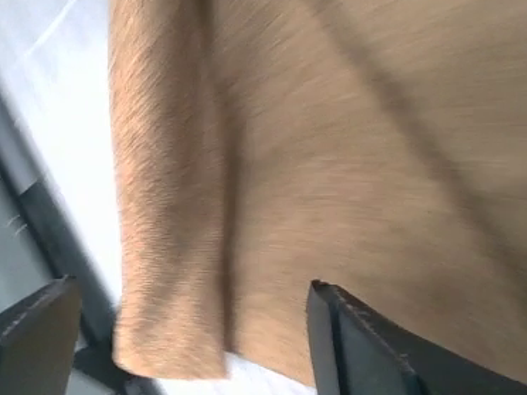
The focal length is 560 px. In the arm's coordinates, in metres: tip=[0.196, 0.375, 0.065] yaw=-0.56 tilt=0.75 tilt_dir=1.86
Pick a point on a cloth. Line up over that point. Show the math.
Cloth: at (386, 96)
Where the gripper would land: (282, 232)
Error right in the image ≈ 0.029 m
Error up in the image ≈ 0.049 m
Image right, in the arm's axes = (cos(yaw), sin(yaw)) = (cos(-0.56), sin(-0.56)) = (0.847, -0.531)
Image up, in the arm's axes = (-sin(yaw), cos(yaw)) = (0.531, 0.847)
Move = error right × image right + error up × image up = 0.029 × (0.847, -0.531) + 0.049 × (0.531, 0.847) = (0.051, 0.026) m
Goal = tip + move = (0.196, 0.375) + (0.051, 0.026) = (0.247, 0.401) m
Distance to move = √(0.051² + 0.026²) = 0.057 m
Lined up to begin with (within 0.02 m)? 0.057 ≥ 0.02, so no
